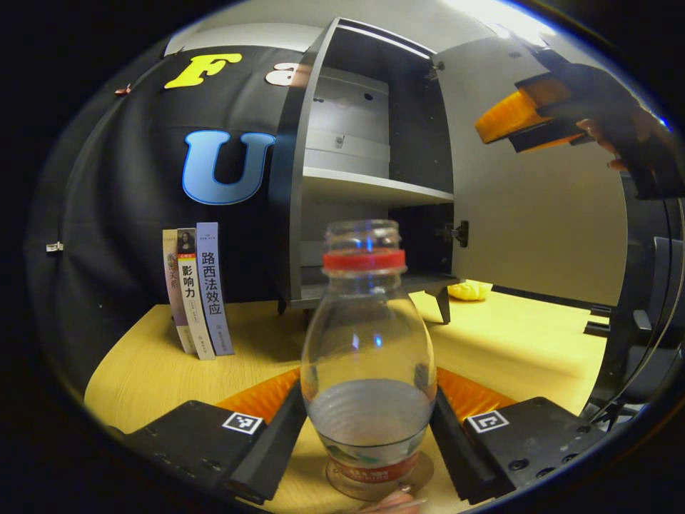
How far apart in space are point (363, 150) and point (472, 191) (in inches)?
15.00

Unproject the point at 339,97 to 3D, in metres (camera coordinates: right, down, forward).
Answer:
(-0.026, -0.605, 0.588)

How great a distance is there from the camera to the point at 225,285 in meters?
0.653

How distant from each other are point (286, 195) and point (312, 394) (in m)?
0.297

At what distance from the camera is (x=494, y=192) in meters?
0.357

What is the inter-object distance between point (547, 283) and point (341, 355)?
391 mm

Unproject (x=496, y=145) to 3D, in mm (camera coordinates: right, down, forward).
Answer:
(302, -261, 330)

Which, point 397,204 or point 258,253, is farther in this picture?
point 258,253

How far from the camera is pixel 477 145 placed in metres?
0.373

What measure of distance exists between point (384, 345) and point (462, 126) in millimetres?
563

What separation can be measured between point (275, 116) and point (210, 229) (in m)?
0.634

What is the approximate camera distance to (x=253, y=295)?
69.5 cm

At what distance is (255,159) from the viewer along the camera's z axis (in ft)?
2.132

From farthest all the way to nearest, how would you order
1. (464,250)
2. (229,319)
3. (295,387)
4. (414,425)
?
(229,319) → (464,250) → (295,387) → (414,425)

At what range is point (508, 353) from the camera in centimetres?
32.6

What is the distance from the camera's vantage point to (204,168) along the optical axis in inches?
22.63

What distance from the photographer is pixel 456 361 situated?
34.0cm

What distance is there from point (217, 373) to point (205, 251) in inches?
9.19

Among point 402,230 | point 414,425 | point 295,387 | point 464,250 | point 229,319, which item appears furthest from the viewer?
point 402,230

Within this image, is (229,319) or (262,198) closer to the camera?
(229,319)

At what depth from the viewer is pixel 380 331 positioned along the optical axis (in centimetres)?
8.3

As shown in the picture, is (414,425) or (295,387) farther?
(295,387)

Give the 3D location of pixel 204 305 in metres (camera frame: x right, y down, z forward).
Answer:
(-0.230, 0.089, 0.320)
